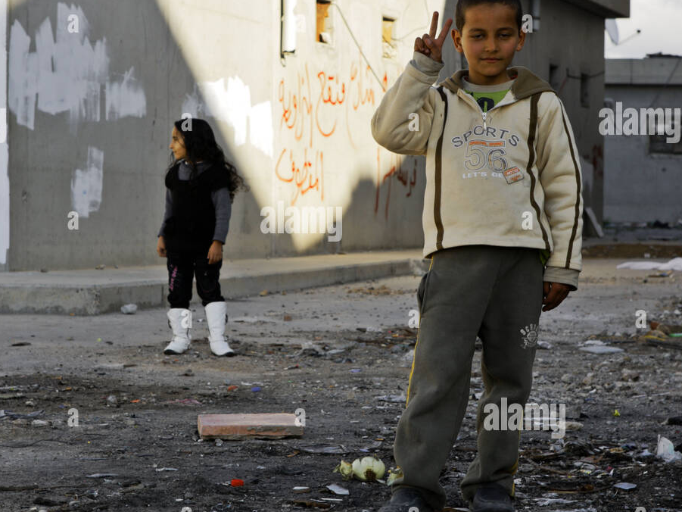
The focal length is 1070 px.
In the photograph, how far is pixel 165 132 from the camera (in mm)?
12162

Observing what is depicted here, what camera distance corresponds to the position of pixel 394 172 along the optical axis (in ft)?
57.4

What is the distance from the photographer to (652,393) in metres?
5.64

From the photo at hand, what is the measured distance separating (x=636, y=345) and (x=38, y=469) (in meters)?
4.74

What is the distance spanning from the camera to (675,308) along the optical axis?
9545 millimetres

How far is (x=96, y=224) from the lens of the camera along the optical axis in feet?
36.7

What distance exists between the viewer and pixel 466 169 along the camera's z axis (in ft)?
10.7

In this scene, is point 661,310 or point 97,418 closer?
point 97,418

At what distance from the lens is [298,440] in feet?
14.3

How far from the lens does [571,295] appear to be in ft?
36.5

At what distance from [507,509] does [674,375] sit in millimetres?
3341

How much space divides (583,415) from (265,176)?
31.0 feet

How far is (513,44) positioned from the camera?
325 cm

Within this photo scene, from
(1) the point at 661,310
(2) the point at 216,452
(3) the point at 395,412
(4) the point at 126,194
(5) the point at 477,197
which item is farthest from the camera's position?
(4) the point at 126,194

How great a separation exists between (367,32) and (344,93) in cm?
121

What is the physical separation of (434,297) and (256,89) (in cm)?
1086

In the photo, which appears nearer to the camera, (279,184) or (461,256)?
(461,256)

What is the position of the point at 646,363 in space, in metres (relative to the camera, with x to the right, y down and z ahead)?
(1.87, 0.66, 6.65)

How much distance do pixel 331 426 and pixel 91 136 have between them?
7145mm

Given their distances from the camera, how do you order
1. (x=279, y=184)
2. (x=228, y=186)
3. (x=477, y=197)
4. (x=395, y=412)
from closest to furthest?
(x=477, y=197), (x=395, y=412), (x=228, y=186), (x=279, y=184)

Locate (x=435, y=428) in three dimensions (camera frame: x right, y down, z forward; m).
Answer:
(0.29, 0.52, 3.27)

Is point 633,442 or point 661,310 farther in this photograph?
point 661,310

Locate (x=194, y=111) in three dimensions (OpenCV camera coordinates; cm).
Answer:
(-173, -170, 1263)
